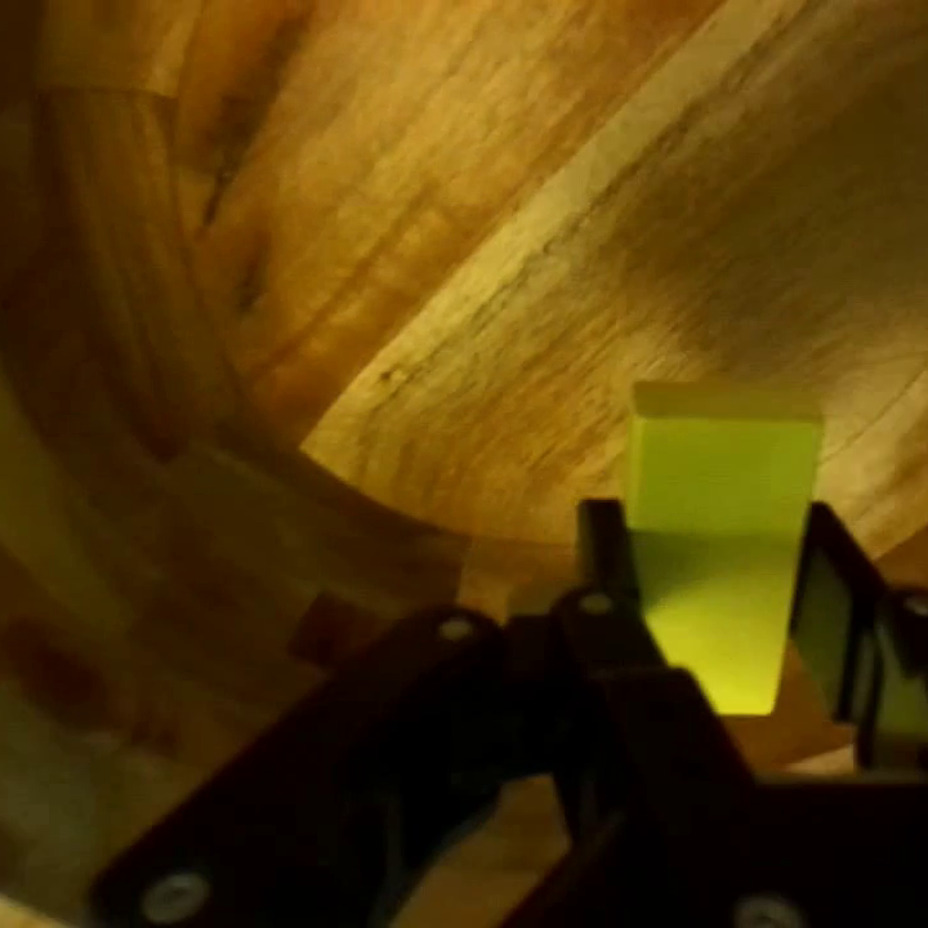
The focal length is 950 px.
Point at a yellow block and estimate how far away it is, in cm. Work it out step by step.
Position in the image: (726, 440)
Endpoints: (632, 538), (798, 557)
Size in the image = sqrt((798 - 632)^2 + (557 - 538)^2) = 167 px
Physical size: about 2.8 cm
Depth = focal length * physical size / size in the image = 950 * 2.8 / 167 = 15.9 cm
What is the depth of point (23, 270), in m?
0.188
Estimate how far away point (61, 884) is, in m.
0.182
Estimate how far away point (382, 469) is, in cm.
25.9
